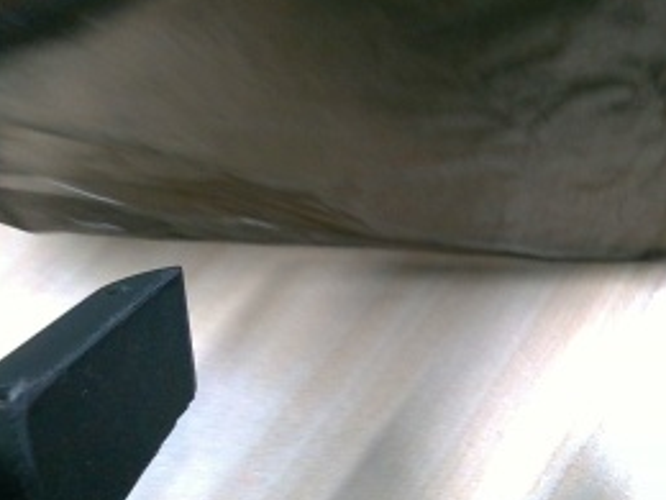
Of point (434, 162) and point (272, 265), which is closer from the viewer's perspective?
point (434, 162)

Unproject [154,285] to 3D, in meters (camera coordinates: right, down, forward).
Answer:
(-0.024, 0.005, 0.081)

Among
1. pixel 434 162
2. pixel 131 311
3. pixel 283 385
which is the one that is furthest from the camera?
pixel 283 385

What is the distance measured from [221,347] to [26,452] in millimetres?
90

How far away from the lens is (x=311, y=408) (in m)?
0.14

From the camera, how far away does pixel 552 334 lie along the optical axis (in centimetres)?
13.5

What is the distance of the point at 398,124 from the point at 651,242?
0.255 ft

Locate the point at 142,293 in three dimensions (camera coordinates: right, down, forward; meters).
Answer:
(-0.025, 0.006, 0.078)

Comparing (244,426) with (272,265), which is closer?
(244,426)

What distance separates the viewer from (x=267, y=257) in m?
0.16

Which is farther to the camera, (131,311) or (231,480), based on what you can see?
(231,480)

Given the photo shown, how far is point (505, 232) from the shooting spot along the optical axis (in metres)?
0.14

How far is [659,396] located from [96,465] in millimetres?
119

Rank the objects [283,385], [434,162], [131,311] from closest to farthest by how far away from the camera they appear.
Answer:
1. [131,311]
2. [434,162]
3. [283,385]

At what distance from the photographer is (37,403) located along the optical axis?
58 mm

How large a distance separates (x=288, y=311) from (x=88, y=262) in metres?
0.06

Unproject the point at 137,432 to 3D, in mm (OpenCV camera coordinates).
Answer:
(-25, 23, 75)

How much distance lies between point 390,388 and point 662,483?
65 mm

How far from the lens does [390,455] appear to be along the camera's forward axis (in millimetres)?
128

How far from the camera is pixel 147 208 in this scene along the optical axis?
0.15 metres

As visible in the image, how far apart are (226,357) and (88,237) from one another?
0.190 feet

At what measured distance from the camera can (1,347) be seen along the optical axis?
0.514 feet

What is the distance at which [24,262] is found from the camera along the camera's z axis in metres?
0.17
